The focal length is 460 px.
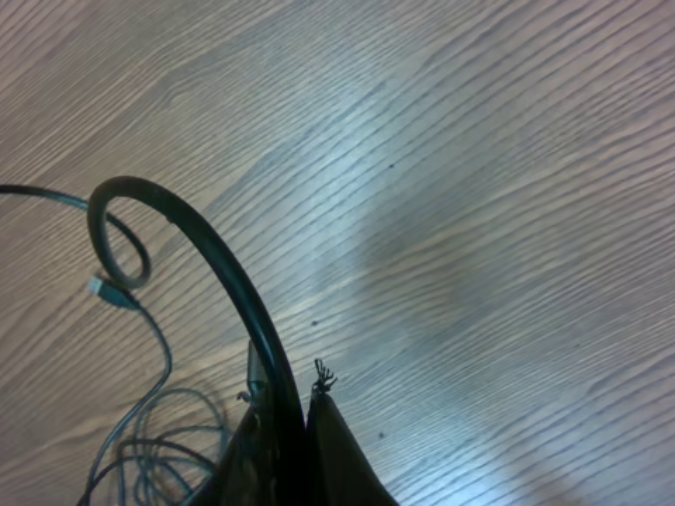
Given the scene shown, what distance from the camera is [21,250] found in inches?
15.63

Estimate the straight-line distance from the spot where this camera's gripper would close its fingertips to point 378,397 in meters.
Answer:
0.30

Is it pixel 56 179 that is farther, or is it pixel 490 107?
pixel 56 179

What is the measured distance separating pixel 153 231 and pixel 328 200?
0.15 metres

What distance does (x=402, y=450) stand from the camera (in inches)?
15.08

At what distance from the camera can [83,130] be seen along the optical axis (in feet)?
1.25

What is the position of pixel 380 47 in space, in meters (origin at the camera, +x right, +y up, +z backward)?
(0.033, 0.159, -0.354)

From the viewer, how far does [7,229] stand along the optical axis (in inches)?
15.61

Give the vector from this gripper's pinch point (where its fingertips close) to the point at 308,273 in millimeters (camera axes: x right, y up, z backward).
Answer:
(-17, 18, -281)

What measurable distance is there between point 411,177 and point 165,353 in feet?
0.85

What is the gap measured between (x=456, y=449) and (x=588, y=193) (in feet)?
0.74

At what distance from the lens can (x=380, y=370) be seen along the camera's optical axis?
0.38 meters

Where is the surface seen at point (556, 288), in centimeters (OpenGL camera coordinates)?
(16.6, -2.7, -36.0)

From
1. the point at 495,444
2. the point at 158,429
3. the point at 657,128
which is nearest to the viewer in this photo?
the point at 657,128

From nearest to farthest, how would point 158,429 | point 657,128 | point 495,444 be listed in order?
point 657,128
point 495,444
point 158,429

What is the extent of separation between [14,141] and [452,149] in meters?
0.38

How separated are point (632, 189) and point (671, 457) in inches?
8.16

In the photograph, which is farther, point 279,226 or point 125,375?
point 125,375

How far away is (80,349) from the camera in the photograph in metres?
0.40

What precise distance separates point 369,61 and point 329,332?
218 mm

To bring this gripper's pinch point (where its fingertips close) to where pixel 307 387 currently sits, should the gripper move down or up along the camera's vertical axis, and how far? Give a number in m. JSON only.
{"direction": "down", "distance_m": 0.079}

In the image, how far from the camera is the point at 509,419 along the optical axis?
373 mm

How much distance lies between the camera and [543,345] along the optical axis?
36.5cm

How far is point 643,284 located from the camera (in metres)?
0.35

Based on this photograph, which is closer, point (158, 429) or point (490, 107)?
point (490, 107)

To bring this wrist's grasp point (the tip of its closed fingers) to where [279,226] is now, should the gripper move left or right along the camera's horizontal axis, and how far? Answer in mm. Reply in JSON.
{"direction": "left", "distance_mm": 42}

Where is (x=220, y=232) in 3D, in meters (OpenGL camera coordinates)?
(-0.099, 0.017, -0.378)
